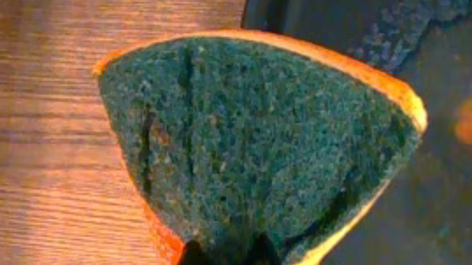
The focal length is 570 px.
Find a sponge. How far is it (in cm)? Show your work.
Position in the image: (265, 128)
Endpoints: (164, 222), (310, 44)
Apparent span = √((310 − 164)² + (222 − 44)²) = 230 px
True span ≈ 3.8 cm
Distance from the camera = focal length × true span / apparent span = 570 × 3.8 / 230 = 9.4 cm
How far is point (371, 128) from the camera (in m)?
0.095
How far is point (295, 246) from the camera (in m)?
0.093
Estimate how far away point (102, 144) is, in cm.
23.5
